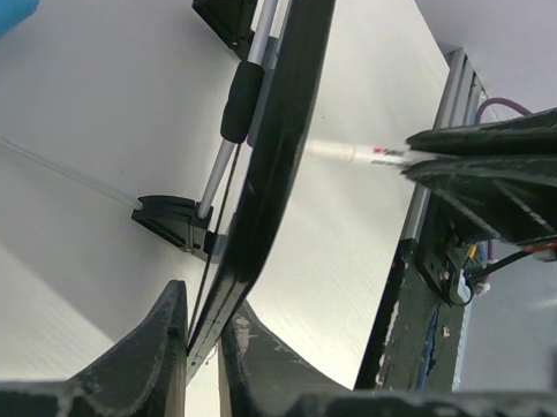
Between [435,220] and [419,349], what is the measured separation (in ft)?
0.447

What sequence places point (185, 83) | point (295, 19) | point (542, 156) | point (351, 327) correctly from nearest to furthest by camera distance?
point (295, 19) < point (542, 156) < point (185, 83) < point (351, 327)

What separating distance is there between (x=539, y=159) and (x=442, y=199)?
321 millimetres

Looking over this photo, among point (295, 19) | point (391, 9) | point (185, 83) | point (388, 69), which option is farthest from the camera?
point (391, 9)

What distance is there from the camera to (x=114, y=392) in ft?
0.220

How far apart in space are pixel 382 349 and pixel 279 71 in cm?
37.9

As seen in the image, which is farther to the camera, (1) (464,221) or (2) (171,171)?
(1) (464,221)

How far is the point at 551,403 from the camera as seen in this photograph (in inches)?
1.43

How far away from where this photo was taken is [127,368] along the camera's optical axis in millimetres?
79

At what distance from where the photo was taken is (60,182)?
0.230m

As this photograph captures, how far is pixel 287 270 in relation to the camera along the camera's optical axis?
0.352m

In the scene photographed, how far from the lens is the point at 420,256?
1.602ft

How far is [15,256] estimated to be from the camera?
0.205 m

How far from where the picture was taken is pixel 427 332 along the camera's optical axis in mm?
476

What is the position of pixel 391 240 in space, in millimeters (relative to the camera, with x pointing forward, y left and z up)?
(473, -101, -30)

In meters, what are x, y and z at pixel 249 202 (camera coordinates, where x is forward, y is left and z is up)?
(0.076, 0.005, 0.001)

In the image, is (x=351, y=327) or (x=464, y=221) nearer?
(x=351, y=327)

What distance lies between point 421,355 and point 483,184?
25.0cm

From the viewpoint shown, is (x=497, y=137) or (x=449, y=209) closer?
(x=497, y=137)

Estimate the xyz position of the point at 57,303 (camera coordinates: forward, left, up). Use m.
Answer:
(0.215, 0.101, -0.044)

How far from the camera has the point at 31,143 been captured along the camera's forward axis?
0.731ft

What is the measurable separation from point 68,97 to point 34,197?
5.8 centimetres

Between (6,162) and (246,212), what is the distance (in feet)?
0.591
